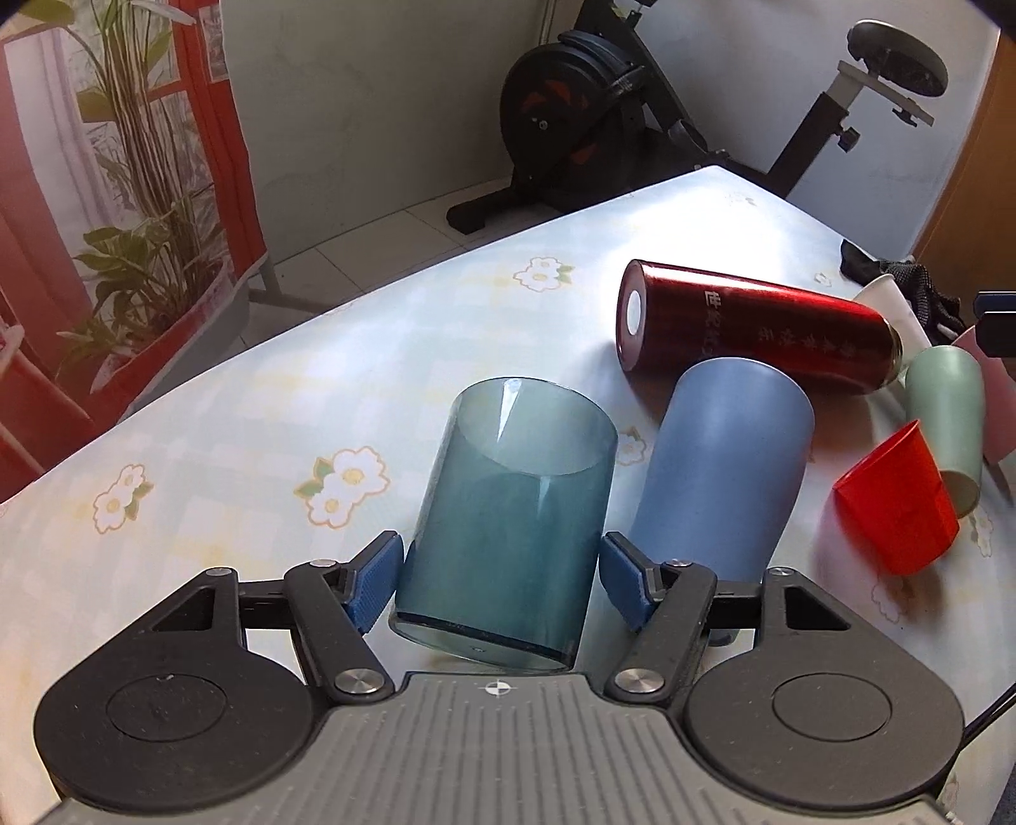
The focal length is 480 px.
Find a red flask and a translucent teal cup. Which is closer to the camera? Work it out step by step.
Red flask: pixel (756, 324), depth ≈ 22.1 cm
Translucent teal cup: pixel (508, 514), depth ≈ 12.6 cm
Comparison: 12.6 < 22.1
Closer to the camera: translucent teal cup
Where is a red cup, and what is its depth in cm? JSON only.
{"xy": [896, 502], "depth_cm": 17.3}
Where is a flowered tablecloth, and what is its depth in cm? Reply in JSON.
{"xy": [254, 413], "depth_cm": 23.3}
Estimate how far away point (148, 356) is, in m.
0.598
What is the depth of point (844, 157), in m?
0.726
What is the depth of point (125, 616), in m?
0.157
